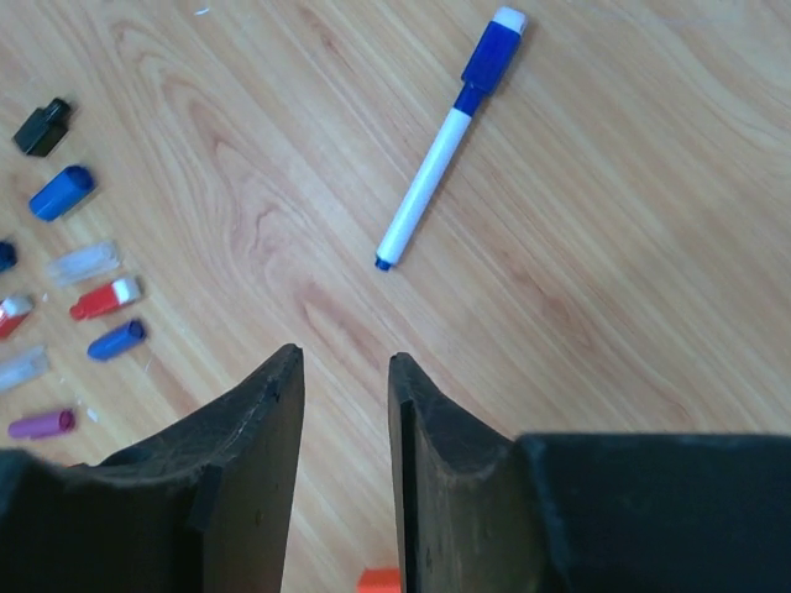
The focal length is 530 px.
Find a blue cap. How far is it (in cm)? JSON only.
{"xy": [71, 185], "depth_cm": 25.8}
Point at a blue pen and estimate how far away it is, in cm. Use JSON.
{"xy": [499, 40], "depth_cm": 19.3}
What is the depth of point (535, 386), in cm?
22.3
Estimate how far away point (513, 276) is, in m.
0.218
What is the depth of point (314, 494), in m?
0.263
